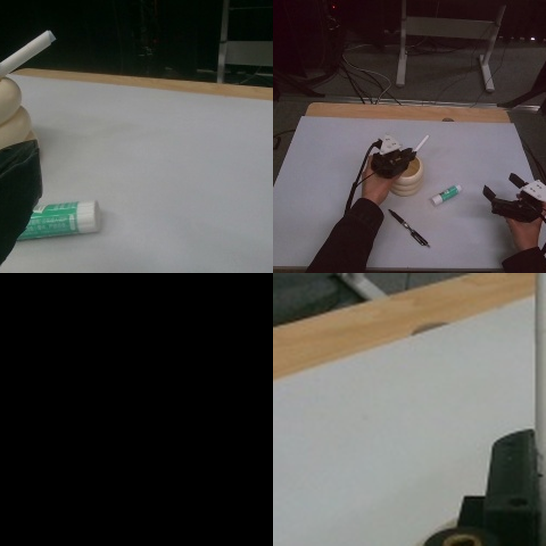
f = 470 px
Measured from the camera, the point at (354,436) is 27.8 centimeters away.
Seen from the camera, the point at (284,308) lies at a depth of 173.2 centimeters.
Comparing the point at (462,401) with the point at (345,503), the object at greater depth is the point at (462,401).
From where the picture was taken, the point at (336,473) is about 25.7 centimeters away.
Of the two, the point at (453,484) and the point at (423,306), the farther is the point at (423,306).
